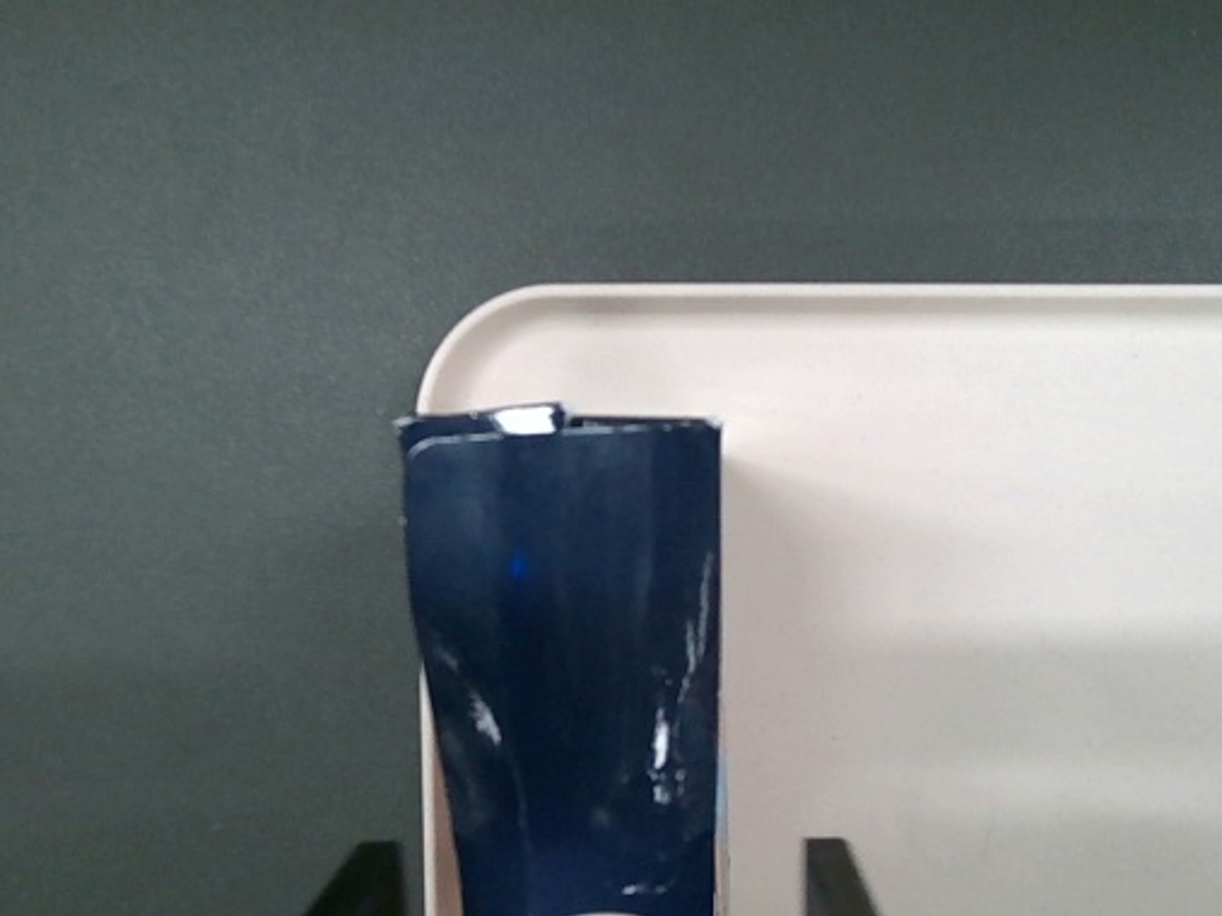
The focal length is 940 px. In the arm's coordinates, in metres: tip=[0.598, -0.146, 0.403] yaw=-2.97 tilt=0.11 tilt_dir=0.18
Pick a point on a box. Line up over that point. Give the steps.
Box: pixel (572, 693)
Going straight down, the gripper lands at: (593, 859)
Error right in the picture ~ 0.003 m
Error up in the picture ~ 0.039 m
Picture right, in the arm's axes = (cos(yaw), sin(yaw)) = (cos(-2.97), sin(-2.97)) = (-0.985, -0.171)
Picture up, in the arm's axes = (-sin(yaw), cos(yaw)) = (0.171, -0.985)
Move = error right * picture right + error up * picture up = 0.003 * (-0.985, -0.171) + 0.039 * (0.171, -0.985) = (0.004, -0.039) m
Target = tip + move = (0.598, -0.146) + (0.004, -0.039) = (0.602, -0.185) m
Length of the move = sqrt(0.004**2 + (-0.039)**2) = 0.039 m
Lined up to begin with (within 0.02 m)? 0.039 >= 0.02, so no
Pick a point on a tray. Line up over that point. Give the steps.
Tray: pixel (1090, 574)
Going straight down, the gripper lands at: (593, 859)
Error right in the picture ~ 0.097 m
Error up in the picture ~ 0.043 m
Picture right, in the arm's axes = (cos(yaw), sin(yaw)) = (cos(-2.97), sin(-2.97)) = (-0.985, -0.171)
Picture up, in the arm's axes = (-sin(yaw), cos(yaw)) = (0.171, -0.985)
Move = error right * picture right + error up * picture up = 0.097 * (-0.985, -0.171) + 0.043 * (0.171, -0.985) = (-0.088, -0.059) m
Target = tip + move = (0.598, -0.146) + (-0.088, -0.059) = (0.510, -0.205) m
Length of the move = sqrt((-0.088)**2 + (-0.059)**2) = 0.106 m
Lined up to begin with (within 0.02 m)? 0.106 >= 0.02, so no
